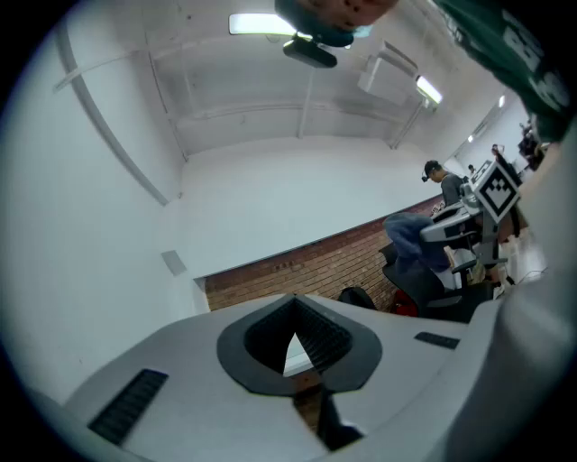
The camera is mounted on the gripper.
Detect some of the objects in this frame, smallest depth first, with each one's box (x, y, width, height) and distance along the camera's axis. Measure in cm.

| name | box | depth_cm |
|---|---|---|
| black backpack | [337, 287, 40, 23] | 99.9 |
| red bag | [393, 290, 25, 27] | 107.7 |

